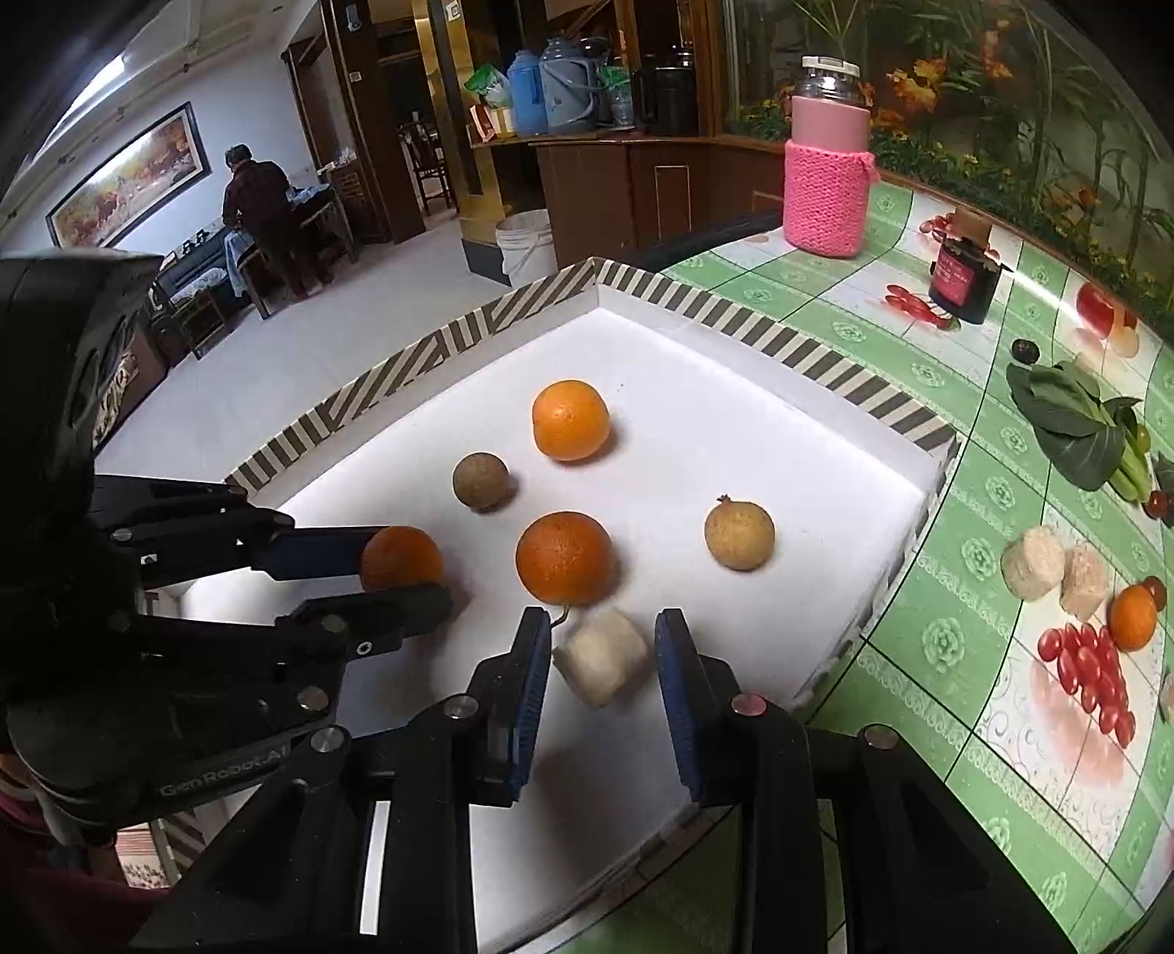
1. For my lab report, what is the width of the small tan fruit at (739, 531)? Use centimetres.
Around 2.4 cm
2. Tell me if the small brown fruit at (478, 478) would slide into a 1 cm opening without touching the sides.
No
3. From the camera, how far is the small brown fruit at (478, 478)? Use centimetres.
Around 17.1 cm
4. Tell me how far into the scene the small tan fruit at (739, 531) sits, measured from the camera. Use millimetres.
Around 139 mm
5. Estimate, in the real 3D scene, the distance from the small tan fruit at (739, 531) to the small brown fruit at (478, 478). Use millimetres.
Around 99 mm
